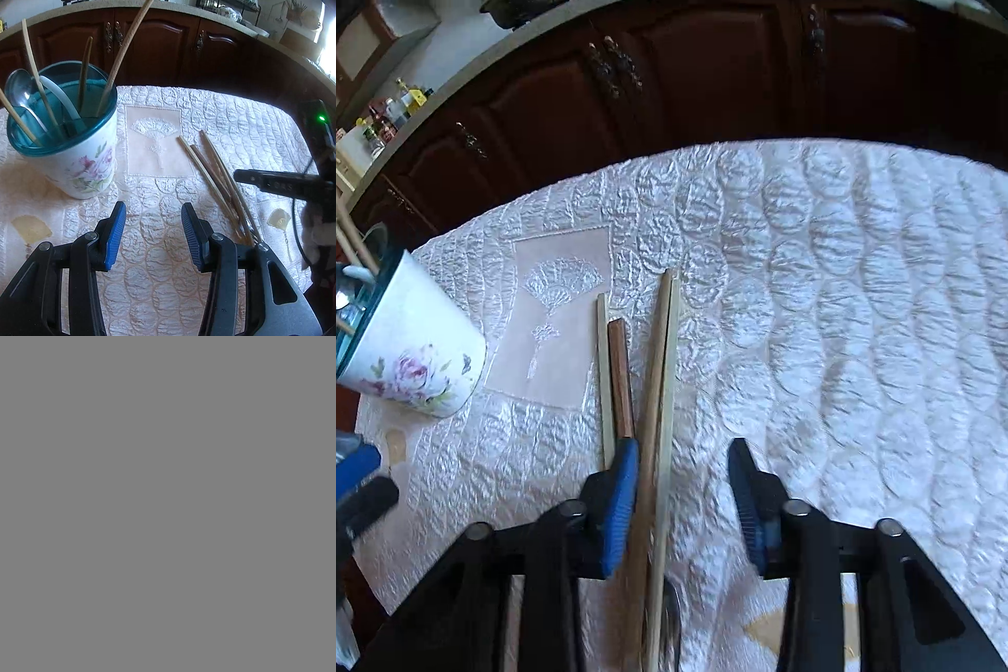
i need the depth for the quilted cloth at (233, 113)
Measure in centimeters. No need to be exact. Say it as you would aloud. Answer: thirty-one centimetres
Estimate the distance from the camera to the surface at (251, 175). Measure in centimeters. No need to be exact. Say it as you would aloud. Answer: eighteen centimetres
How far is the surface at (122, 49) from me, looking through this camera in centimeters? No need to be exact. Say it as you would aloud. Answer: eleven centimetres
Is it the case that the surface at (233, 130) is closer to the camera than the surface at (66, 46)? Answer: yes
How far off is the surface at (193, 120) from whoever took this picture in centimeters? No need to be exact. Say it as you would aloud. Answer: twenty-nine centimetres
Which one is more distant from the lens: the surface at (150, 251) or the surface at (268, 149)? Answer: the surface at (268, 149)
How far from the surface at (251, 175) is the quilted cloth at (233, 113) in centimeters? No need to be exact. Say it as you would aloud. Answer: eighteen centimetres
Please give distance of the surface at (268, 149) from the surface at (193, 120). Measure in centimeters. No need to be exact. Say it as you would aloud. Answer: nineteen centimetres
